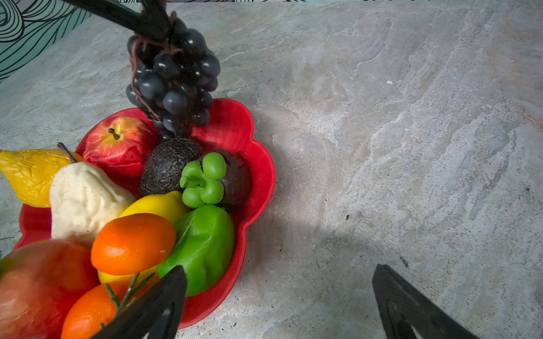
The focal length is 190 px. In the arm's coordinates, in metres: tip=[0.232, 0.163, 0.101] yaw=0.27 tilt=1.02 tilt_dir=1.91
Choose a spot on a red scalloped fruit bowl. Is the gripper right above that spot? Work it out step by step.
Red scalloped fruit bowl: at (227, 133)
Where the gripper would land: (288, 283)
Error right in the picture ≈ -0.072 m
Error up in the picture ≈ 0.154 m
Picture right, in the arm's axes = (cos(yaw), sin(yaw)) = (cos(0.27), sin(0.27)) = (0.964, 0.267)
Picture up, in the arm's axes = (-sin(yaw), cos(yaw)) = (-0.267, 0.964)
Move = error right · picture right + error up · picture up = -0.072 · (0.964, 0.267) + 0.154 · (-0.267, 0.964) = (-0.111, 0.129) m
Goal = tip + move = (0.232, 0.163) + (-0.111, 0.129) = (0.121, 0.292) m
Distance to move = √((-0.111)² + 0.129²) = 0.170 m
Lined up (within 0.02 m)? 0.170 ≥ 0.02, so no
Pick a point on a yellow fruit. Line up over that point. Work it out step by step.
Yellow fruit: at (165, 205)
Where the gripper would land: (288, 283)
Error right in the picture ≈ -0.105 m
Error up in the picture ≈ 0.055 m
Picture right, in the arm's axes = (cos(yaw), sin(yaw)) = (cos(0.27), sin(0.27)) = (0.964, 0.267)
Picture up, in the arm's axes = (-sin(yaw), cos(yaw)) = (-0.267, 0.964)
Move = error right · picture right + error up · picture up = -0.105 · (0.964, 0.267) + 0.055 · (-0.267, 0.964) = (-0.116, 0.025) m
Goal = tip + move = (0.232, 0.163) + (-0.116, 0.025) = (0.116, 0.188) m
Distance to move = √((-0.116)² + 0.025²) = 0.119 m
Already lined up (within 0.02 m)? 0.119 ≥ 0.02, so no
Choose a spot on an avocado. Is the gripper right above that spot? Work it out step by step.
Avocado: at (178, 151)
Where the gripper would land: (288, 283)
Error right in the picture ≈ -0.106 m
Error up in the picture ≈ 0.108 m
Picture right, in the arm's axes = (cos(yaw), sin(yaw)) = (cos(0.27), sin(0.27)) = (0.964, 0.267)
Picture up, in the arm's axes = (-sin(yaw), cos(yaw)) = (-0.267, 0.964)
Move = error right · picture right + error up · picture up = -0.106 · (0.964, 0.267) + 0.108 · (-0.267, 0.964) = (-0.131, 0.076) m
Goal = tip + move = (0.232, 0.163) + (-0.131, 0.076) = (0.101, 0.239) m
Distance to move = √((-0.131)² + 0.076²) = 0.151 m
Lined up (within 0.02 m)? 0.151 ≥ 0.02, so no
